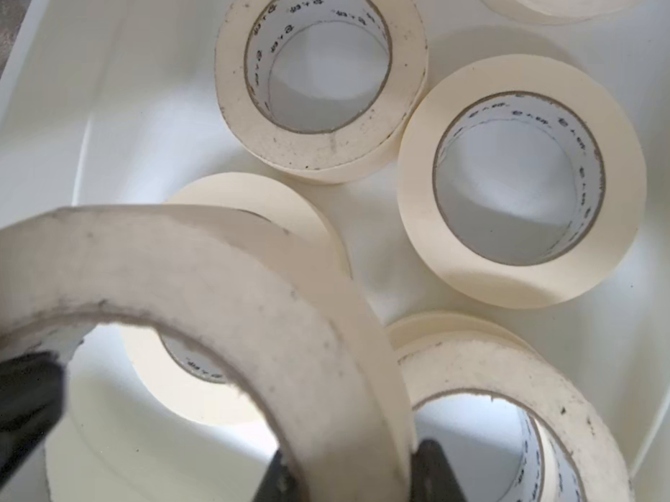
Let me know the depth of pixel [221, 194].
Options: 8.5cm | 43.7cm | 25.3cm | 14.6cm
25.3cm
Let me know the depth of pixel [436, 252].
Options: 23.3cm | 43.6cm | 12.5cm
23.3cm
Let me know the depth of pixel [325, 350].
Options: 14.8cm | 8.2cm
8.2cm
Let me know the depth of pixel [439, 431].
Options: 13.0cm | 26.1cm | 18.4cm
26.1cm
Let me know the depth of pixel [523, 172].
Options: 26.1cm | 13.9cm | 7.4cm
26.1cm
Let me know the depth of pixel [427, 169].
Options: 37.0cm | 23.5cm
23.5cm
